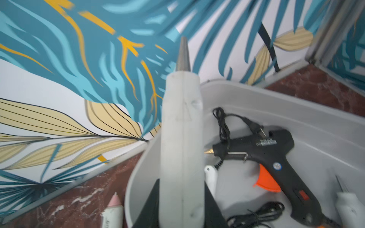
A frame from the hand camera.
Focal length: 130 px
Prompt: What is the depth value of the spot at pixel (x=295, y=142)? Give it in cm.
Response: 25.5 centimetres

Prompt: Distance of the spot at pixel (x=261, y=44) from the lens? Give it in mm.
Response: 287 millimetres

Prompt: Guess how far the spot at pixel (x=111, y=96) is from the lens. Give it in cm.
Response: 26.7 centimetres

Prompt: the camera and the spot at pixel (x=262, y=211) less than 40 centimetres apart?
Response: yes

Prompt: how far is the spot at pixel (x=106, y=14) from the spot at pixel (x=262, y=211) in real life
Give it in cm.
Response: 37.4 centimetres

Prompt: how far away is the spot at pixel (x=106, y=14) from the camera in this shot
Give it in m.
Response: 0.176 metres

